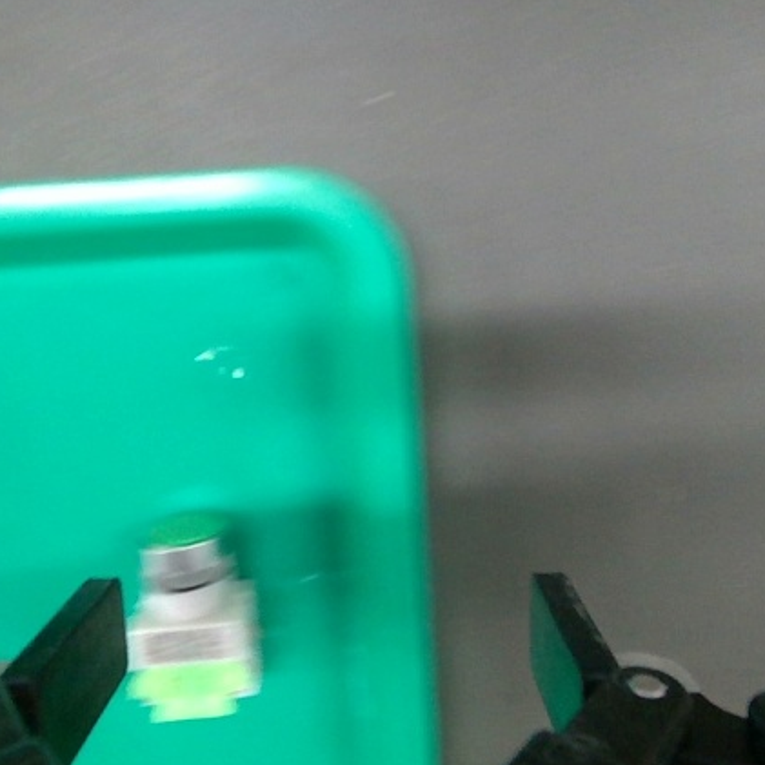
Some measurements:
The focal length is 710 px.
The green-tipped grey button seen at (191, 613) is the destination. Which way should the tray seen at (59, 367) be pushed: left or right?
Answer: right
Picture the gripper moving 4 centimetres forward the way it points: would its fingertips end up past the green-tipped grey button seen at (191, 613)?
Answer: no
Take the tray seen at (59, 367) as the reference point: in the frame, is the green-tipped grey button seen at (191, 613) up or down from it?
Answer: down
